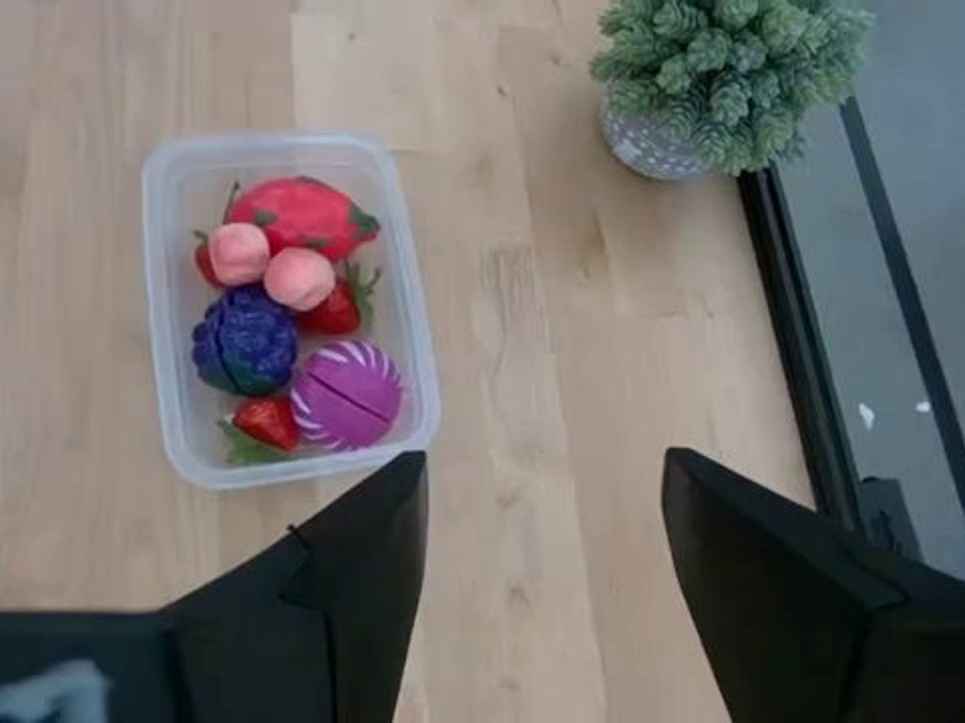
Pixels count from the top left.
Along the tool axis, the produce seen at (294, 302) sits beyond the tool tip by 0.205 metres.
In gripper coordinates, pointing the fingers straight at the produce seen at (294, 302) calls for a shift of 0.100 metres to the left and 0.024 metres down.
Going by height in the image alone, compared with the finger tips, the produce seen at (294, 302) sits higher.
